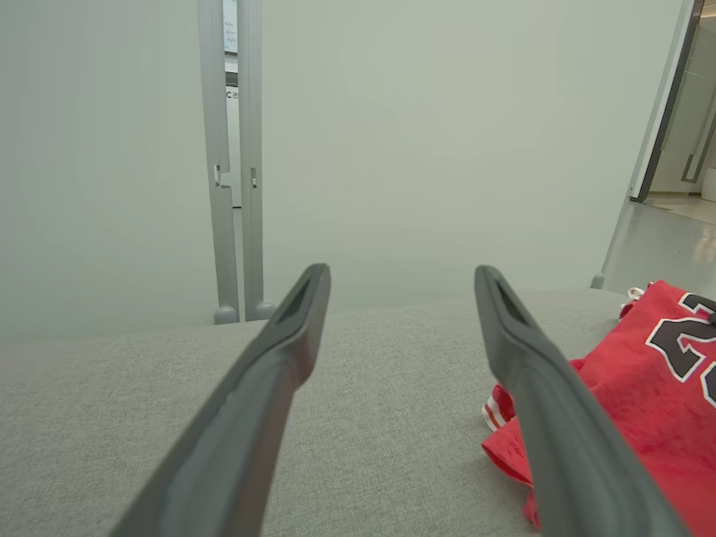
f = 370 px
depth of the jersey seen at column 659, row 418 (millimeters)	250
depth of the point at column 308, row 47 (millimeters)	595
depth of the point at column 551, row 259 (millimeters)	960
depth of the point at column 46, row 469 (millimeters)	250
depth of the point at column 629, row 375 (millimeters)	264
